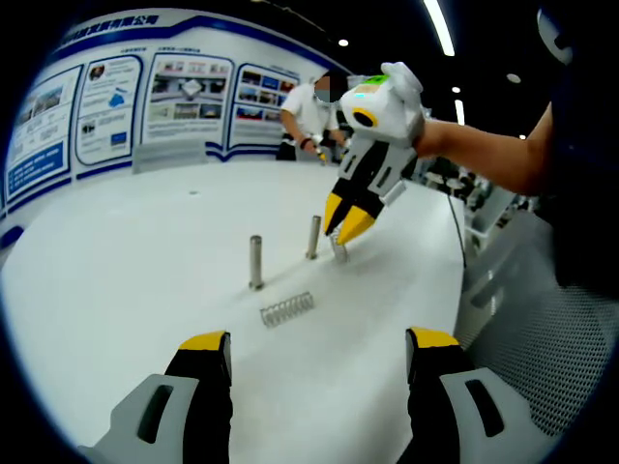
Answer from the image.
(1) Tell me how far into the scene the surface at (274, 397) sits, measured from the camera. [meters]
Solution: 0.108
(2) What's nearer the camera in this picture, the surface at (369, 342) or the surface at (280, 169)?
Solution: surface at (369, 342)
(3) How far would I have to move to get from the surface at (274, 397) to the surface at (369, 342) in a straight line? [meters]
Solution: 0.098
(4) What's nearer the camera in this picture, the surface at (241, 251) or the surface at (196, 319)?
Solution: surface at (196, 319)
(5) I want to know how far the surface at (189, 181) is from the surface at (280, 169). [meters]
Solution: 0.488
